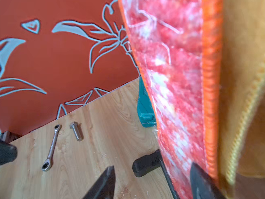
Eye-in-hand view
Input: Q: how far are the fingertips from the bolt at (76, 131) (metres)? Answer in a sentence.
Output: Measured at the fingertips, my distance to the bolt at (76, 131) is 0.393 m.
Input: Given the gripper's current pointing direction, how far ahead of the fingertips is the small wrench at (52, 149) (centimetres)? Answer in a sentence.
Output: The axial distance from the jaws to the small wrench at (52, 149) is 21.7 cm.
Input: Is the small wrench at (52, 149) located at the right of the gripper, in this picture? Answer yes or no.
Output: no
